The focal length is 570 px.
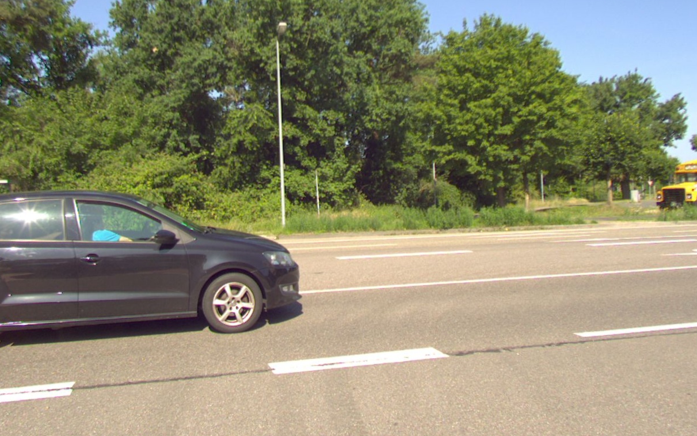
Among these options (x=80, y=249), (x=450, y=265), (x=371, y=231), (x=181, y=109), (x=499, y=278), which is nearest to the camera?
(x=80, y=249)

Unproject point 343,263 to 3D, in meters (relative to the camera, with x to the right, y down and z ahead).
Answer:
(-0.11, 0.81, 10.74)

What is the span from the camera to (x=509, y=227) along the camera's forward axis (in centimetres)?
2223

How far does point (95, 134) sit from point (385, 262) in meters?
19.9

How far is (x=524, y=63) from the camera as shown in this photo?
82.0 ft

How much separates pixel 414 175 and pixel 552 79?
11.7m

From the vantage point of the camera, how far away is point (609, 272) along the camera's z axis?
31.6 feet

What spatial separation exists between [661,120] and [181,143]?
6936 cm

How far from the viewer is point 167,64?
32068mm

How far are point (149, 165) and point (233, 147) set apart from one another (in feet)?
20.1

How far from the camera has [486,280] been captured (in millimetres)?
8599

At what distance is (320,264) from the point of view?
10565 mm

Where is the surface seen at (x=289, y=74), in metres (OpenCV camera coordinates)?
(-3.21, -7.64, 30.87)

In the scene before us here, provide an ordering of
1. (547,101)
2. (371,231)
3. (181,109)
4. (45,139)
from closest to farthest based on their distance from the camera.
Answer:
(371,231), (45,139), (547,101), (181,109)

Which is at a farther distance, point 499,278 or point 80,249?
point 499,278

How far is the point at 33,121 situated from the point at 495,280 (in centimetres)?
2586

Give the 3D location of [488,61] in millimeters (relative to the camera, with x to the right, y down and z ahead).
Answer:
(6314, -6937, 26619)

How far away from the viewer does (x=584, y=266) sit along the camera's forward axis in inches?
396

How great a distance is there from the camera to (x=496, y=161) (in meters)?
26.4

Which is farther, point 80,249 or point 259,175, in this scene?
point 259,175

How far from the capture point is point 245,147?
30612mm

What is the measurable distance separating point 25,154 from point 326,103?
54.7 feet

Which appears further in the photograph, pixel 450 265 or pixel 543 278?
pixel 450 265
